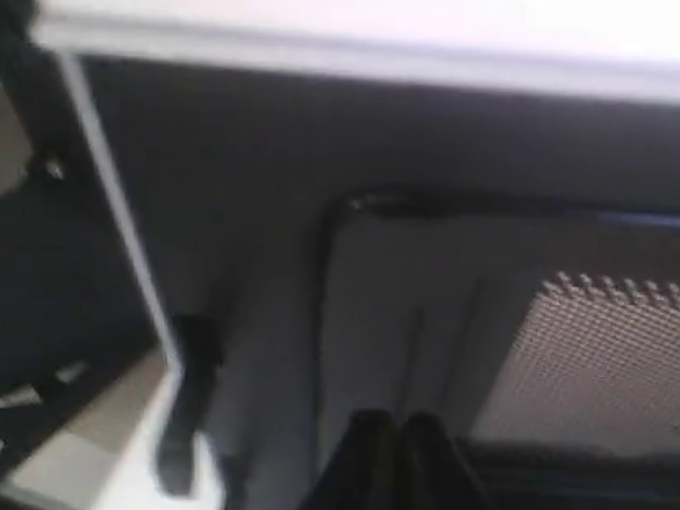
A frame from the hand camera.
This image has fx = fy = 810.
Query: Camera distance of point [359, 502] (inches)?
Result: Estimated at 4 in.
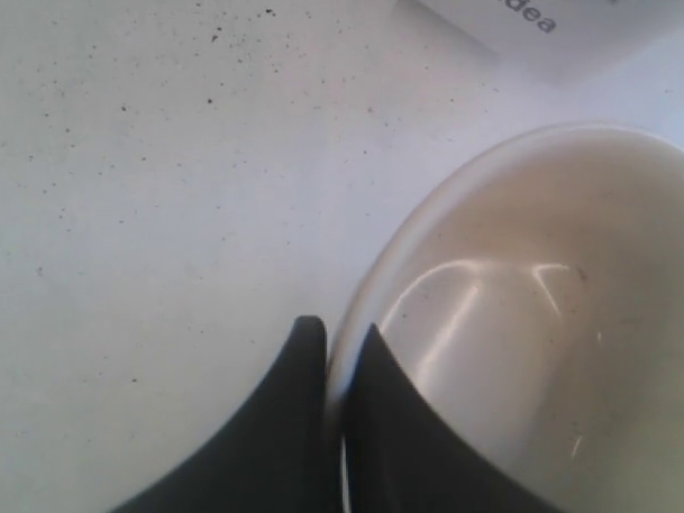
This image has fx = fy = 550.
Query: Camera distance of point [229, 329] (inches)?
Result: Estimated at 7 in.
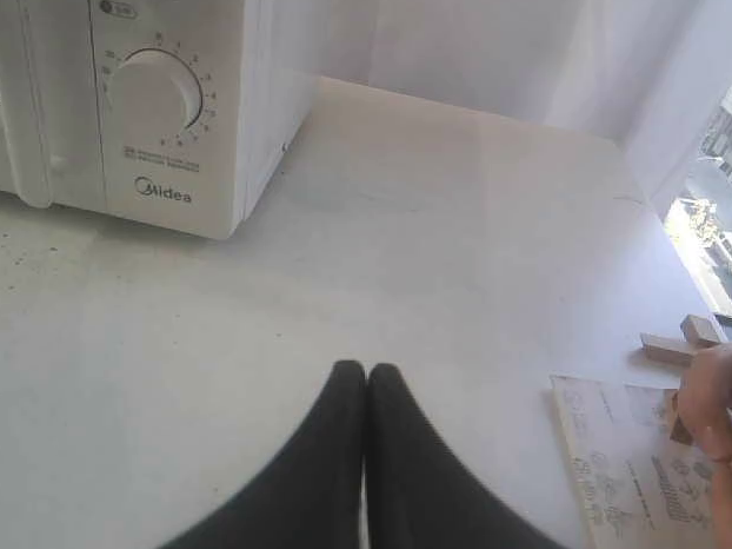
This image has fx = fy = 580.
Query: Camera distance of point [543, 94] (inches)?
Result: Estimated at 29 in.
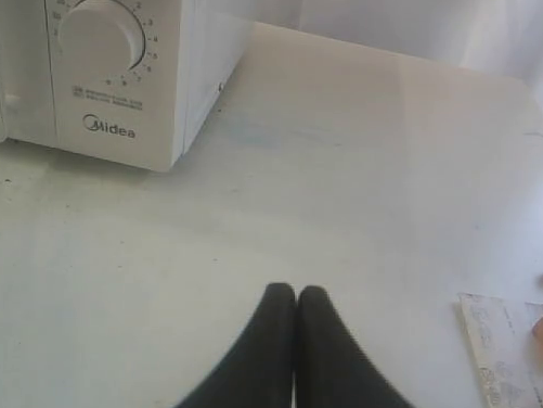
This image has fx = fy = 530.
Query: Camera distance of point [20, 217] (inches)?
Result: Estimated at 15 in.
